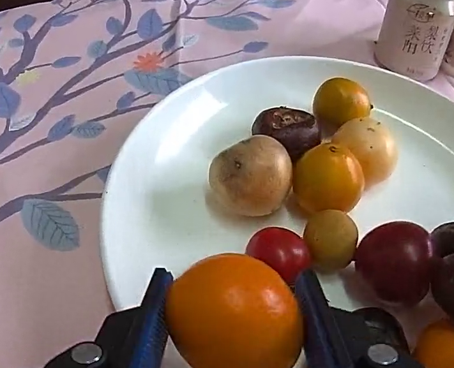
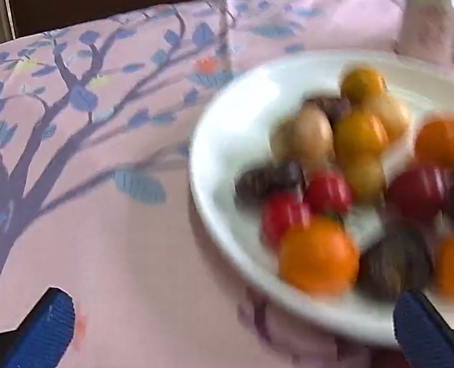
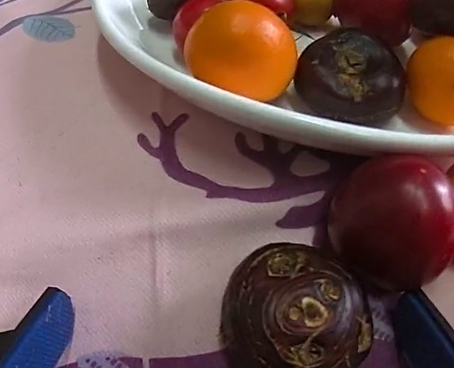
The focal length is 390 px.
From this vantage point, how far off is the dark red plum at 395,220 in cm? Close to 9.4 centimeters.
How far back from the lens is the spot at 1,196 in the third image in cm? The camera is 13.5 centimeters from the spot at 1,196 in the third image.
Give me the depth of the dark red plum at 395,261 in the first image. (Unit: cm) I'd say 15.5 centimeters.
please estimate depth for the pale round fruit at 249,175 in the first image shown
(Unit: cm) It's 18.4 centimeters away.
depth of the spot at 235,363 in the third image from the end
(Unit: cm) Looks like 9.3 centimeters.
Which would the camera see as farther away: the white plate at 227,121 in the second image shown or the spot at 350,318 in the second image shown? The farther one is the white plate at 227,121 in the second image shown.
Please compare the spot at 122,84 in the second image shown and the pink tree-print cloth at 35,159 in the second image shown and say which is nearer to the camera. Going with the pink tree-print cloth at 35,159 in the second image shown.
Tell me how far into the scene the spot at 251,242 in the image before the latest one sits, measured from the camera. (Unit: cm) 21.6 centimeters or so.
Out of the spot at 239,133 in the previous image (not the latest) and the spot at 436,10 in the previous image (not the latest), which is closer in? It's the spot at 239,133 in the previous image (not the latest).
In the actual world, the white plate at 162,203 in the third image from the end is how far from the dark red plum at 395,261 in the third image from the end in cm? Best guess: 11.8 centimeters.
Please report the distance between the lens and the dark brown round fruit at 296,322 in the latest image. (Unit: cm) I'd estimate 8.9 centimeters.
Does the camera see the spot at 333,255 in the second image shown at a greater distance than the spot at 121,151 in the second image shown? no
